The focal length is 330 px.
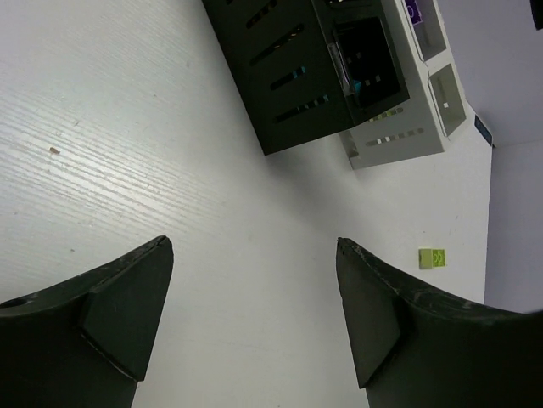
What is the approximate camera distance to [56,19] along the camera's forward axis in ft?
0.878

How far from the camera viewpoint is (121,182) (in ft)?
0.948

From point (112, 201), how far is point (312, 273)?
250 mm

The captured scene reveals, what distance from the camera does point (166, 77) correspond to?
0.322m

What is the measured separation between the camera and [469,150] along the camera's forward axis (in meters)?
0.751

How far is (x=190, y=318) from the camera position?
317mm

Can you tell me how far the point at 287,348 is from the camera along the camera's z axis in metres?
0.385

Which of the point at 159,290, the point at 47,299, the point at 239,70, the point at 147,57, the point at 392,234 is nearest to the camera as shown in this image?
the point at 47,299

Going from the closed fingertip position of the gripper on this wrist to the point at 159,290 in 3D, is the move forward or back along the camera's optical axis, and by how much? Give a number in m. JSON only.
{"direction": "back", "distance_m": 0.018}

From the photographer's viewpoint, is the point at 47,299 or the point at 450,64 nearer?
the point at 47,299

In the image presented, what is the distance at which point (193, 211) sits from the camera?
328 millimetres

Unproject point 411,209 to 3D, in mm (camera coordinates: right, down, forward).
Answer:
(253, 4, 575)

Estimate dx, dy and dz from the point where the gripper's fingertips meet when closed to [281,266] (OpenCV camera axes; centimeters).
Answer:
(2.4, 5.2, 24.0)

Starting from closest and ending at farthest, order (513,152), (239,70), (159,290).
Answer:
1. (159,290)
2. (239,70)
3. (513,152)

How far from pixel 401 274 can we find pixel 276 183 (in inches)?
11.89

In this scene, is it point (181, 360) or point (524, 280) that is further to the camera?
point (524, 280)

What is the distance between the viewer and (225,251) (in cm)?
34.6

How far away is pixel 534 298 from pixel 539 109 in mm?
419

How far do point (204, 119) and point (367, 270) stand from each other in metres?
0.281

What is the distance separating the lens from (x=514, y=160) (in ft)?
2.773

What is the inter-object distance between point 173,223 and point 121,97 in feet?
0.401

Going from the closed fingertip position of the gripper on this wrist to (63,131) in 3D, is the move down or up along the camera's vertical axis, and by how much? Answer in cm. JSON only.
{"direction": "up", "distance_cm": 7.8}

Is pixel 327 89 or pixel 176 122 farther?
pixel 176 122

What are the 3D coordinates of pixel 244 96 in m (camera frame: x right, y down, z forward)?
(-0.023, -0.122, 0.367)

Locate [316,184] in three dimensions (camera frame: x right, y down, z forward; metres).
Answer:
(0.066, -0.029, 0.436)

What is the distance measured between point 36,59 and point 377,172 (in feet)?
1.472

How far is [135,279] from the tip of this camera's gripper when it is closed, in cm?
5.6
